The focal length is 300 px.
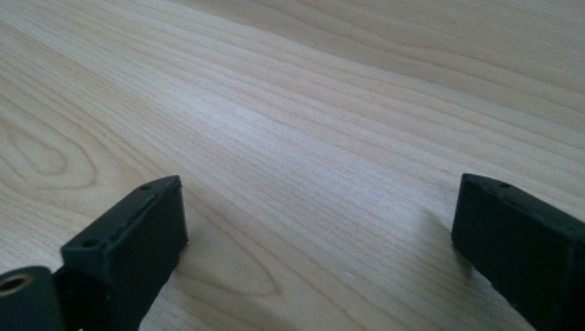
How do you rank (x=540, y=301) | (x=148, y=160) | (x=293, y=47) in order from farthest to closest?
(x=293, y=47) → (x=148, y=160) → (x=540, y=301)

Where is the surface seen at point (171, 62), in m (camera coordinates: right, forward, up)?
(-0.056, 0.139, 0.048)

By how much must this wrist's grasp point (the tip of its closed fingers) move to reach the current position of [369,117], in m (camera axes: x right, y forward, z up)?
(0.023, 0.012, 0.026)

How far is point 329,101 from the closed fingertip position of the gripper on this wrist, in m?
0.038

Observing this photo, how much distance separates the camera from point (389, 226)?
0.342 ft

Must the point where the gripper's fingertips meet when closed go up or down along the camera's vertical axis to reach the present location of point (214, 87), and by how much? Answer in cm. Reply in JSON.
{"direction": "up", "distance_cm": 4.1}

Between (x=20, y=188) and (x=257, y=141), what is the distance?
89 millimetres

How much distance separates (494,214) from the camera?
0.236 ft

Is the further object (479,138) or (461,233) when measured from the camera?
(479,138)

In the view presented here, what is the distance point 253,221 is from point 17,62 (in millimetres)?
137

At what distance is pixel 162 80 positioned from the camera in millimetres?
134

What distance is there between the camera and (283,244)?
3.98 inches

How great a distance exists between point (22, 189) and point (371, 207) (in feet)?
0.419

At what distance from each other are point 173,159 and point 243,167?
2.8cm

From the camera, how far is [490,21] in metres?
0.151

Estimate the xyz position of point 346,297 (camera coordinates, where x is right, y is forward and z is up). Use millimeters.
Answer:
(17, 94, -41)

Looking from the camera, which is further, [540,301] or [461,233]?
[461,233]

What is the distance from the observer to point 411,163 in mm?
115

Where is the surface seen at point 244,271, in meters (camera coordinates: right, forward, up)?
(-0.015, 0.097, -0.034)

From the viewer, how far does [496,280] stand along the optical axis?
7.3 centimetres

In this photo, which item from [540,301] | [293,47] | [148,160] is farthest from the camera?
[293,47]

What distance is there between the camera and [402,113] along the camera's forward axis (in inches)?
4.95

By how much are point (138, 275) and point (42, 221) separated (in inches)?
2.69

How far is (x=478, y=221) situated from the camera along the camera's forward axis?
78mm

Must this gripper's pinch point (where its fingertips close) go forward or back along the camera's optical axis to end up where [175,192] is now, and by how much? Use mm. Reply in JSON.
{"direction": "back", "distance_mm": 32}

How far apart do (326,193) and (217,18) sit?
0.108 m

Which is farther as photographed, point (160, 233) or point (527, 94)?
point (527, 94)
